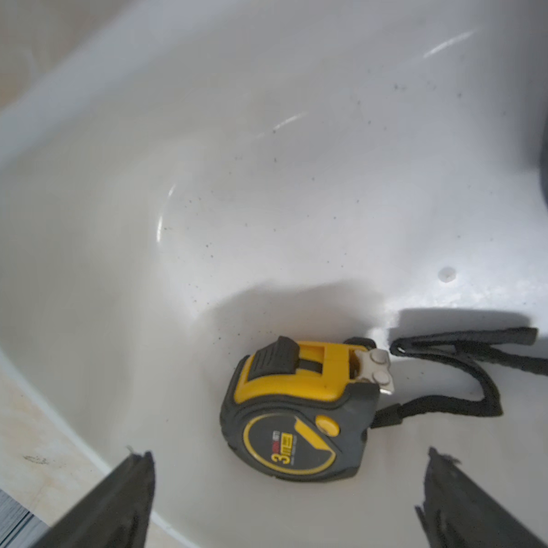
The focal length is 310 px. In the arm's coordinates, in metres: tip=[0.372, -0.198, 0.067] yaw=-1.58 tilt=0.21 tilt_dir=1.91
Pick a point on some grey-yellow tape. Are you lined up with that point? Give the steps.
Grey-yellow tape: pixel (294, 417)
Where the gripper would land: (285, 414)
Error right in the image ≈ 0.004 m
Error up in the image ≈ -0.001 m
Image right, in the arm's axes = (cos(yaw), sin(yaw)) = (cos(-1.58), sin(-1.58)) = (-0.009, -1.000)
Image up, in the arm's axes = (-sin(yaw), cos(yaw)) = (1.000, -0.009)
Move = error right × image right + error up × image up = 0.004 × (-0.009, -1.000) + (-0.001) × (1.000, -0.009) = (-0.001, -0.004) m
Goal = tip + move = (0.372, -0.198) + (-0.001, -0.004) = (0.371, -0.202) m
Length of the move = √((-0.001)² + (-0.004)²) = 0.004 m
Lined up (within 0.02 m)? 0.004 < 0.02, so yes
